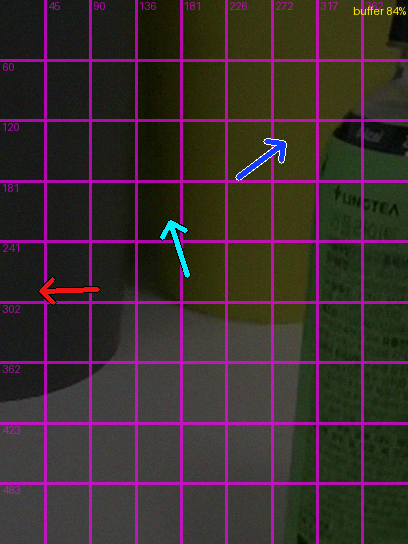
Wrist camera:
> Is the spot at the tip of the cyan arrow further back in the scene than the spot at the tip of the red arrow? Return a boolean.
true
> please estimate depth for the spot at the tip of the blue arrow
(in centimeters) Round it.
45
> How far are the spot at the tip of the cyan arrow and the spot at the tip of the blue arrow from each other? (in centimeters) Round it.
10
